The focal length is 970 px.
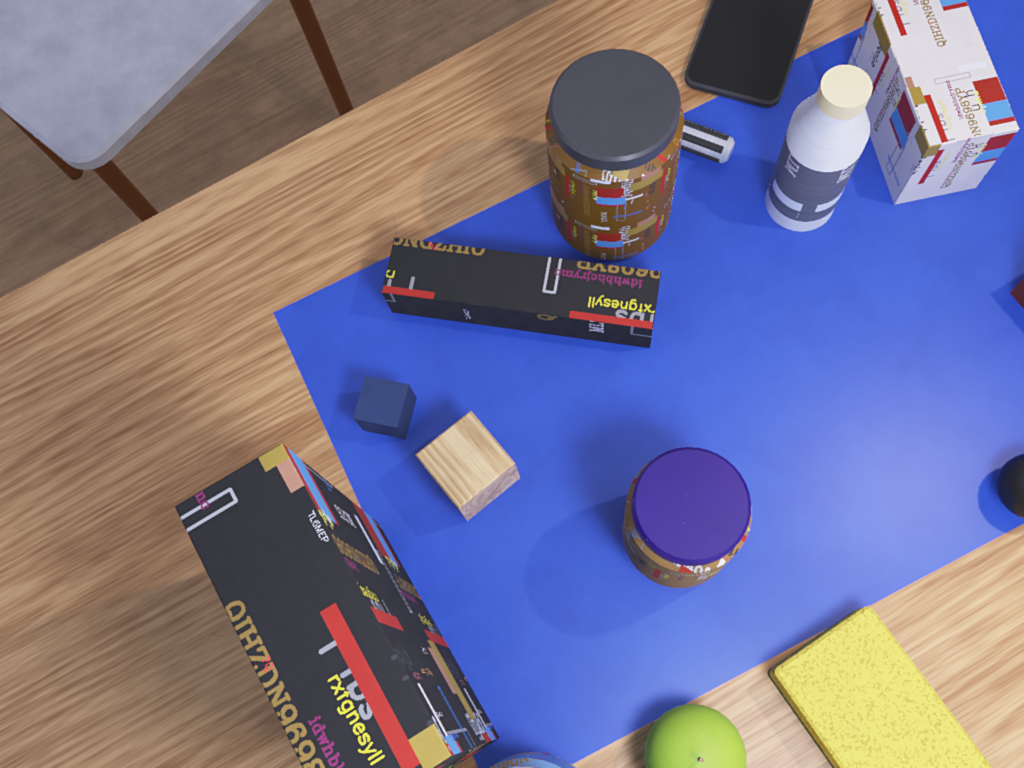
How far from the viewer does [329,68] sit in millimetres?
1584

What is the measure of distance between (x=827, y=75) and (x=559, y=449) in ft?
0.96

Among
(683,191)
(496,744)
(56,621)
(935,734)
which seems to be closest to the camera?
(935,734)

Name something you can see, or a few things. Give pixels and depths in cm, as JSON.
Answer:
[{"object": "bottle", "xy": [820, 150], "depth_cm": 61.2}, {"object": "jar", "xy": [613, 152], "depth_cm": 58.5}]

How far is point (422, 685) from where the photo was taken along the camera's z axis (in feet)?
1.46

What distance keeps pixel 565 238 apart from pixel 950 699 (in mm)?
396

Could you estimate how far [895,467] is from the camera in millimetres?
650

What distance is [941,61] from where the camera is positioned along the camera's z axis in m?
0.65

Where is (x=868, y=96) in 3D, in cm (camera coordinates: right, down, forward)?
(21.2, -17.1, 57.9)

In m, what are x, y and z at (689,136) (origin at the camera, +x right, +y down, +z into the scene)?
(0.131, -0.182, 0.717)

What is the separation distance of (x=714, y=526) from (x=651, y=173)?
0.22 metres

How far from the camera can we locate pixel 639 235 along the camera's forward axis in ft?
2.23

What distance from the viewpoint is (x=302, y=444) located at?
0.69 metres

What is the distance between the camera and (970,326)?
676mm

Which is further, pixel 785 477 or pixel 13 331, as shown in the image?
pixel 13 331

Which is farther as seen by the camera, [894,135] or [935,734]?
[894,135]

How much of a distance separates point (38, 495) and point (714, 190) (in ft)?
1.76

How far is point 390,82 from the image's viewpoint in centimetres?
183.4
